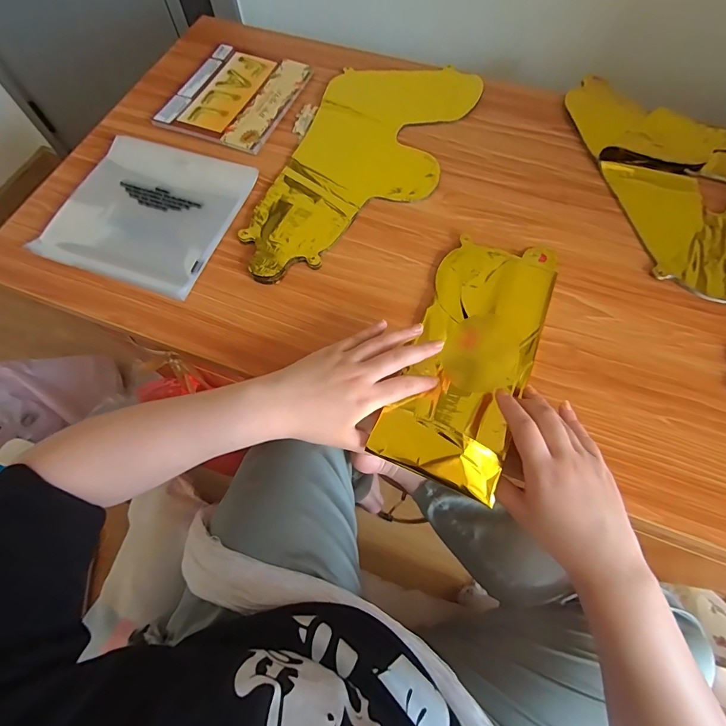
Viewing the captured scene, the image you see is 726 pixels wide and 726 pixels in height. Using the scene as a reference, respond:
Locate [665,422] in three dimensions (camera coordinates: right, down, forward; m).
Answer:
(0.289, 0.057, 0.371)

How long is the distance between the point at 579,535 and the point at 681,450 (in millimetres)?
151

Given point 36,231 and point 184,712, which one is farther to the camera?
point 36,231

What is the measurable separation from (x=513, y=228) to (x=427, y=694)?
53.2cm

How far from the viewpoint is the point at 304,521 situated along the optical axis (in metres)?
0.532

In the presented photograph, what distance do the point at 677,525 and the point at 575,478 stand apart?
0.407 feet

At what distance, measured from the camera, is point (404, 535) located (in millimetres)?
993

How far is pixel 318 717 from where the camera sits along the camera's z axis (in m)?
0.289

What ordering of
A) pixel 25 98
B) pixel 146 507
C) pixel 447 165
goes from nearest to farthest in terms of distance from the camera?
pixel 447 165
pixel 146 507
pixel 25 98

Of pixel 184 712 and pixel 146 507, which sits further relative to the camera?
pixel 146 507

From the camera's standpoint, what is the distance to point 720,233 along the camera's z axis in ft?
1.494

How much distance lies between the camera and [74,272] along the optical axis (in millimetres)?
441

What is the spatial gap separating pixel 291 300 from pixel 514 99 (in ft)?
1.431

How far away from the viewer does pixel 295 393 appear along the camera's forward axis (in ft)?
1.128

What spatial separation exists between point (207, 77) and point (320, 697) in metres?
0.761

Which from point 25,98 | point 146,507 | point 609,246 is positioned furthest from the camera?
point 25,98

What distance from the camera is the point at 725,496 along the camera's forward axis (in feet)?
1.096

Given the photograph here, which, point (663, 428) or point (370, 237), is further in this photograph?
point (370, 237)

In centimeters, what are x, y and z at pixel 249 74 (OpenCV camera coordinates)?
(-17.0, -43.0, 57.8)

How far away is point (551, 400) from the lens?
37.4 centimetres

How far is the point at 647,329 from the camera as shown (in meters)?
0.410

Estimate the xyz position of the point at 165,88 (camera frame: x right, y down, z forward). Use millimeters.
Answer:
(-299, -416, 589)

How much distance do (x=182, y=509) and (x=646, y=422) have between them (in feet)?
2.042
